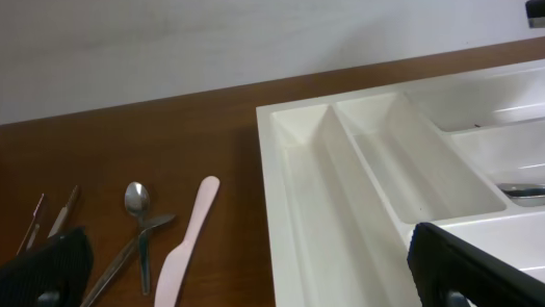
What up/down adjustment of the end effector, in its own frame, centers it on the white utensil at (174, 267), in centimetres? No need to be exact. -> down by 17 cm
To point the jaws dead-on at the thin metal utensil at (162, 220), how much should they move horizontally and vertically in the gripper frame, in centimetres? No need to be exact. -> left by 9 cm, then down by 17 cm
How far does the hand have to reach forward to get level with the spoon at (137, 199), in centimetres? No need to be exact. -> approx. 22 cm
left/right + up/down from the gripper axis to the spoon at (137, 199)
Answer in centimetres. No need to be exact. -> left by 12 cm, then down by 16 cm
